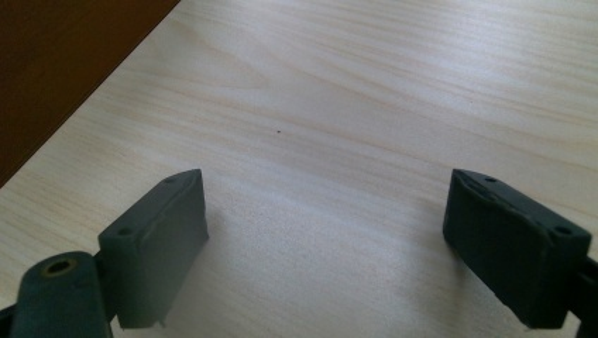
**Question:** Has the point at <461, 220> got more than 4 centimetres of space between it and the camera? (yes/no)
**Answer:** yes

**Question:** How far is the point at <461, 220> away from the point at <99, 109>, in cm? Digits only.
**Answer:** 16.8

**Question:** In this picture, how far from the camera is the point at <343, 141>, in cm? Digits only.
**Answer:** 14.1

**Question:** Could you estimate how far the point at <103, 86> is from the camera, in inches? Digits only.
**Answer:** 6.3

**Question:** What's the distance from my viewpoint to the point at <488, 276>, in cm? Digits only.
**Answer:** 8.1

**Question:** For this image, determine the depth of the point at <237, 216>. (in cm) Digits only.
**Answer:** 10.8

